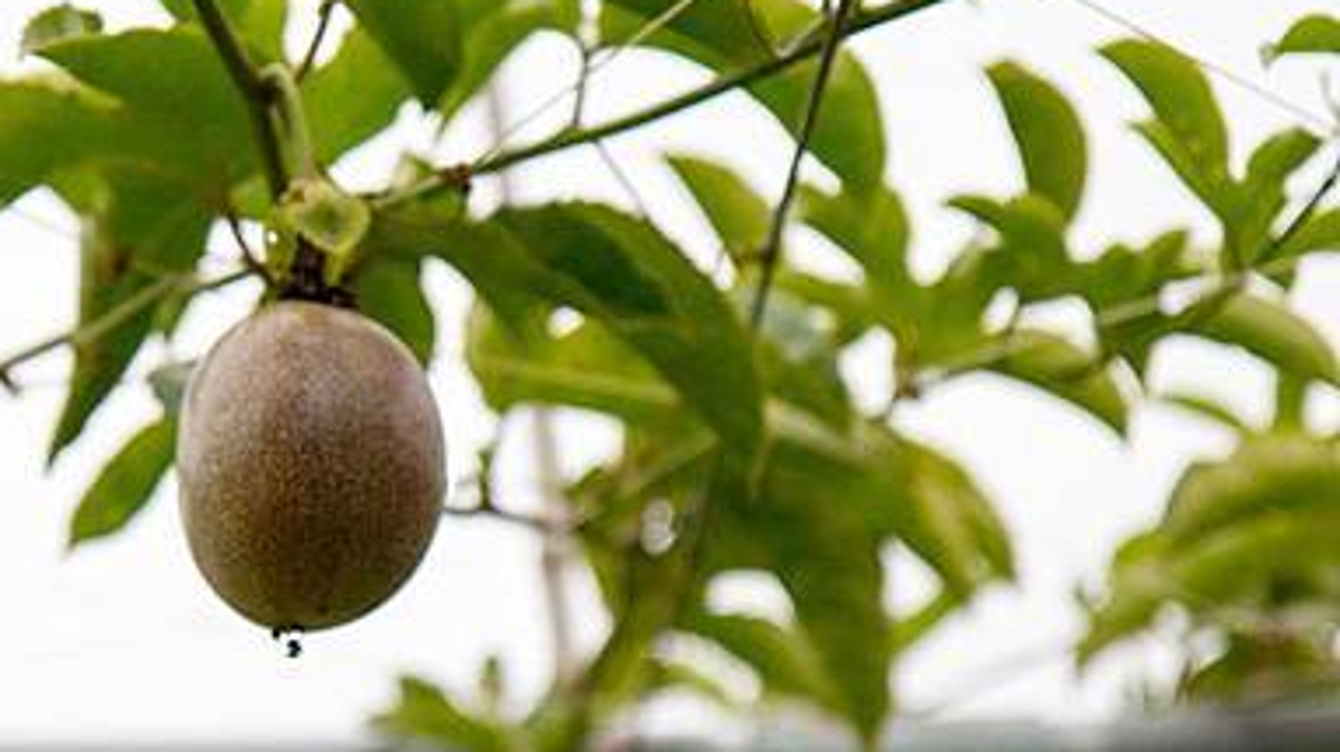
(1) Please work out how wide the ripening passion fruit located at [309, 466] is. Answer in mm. A rough figure will do.
Solution: roughly 50mm
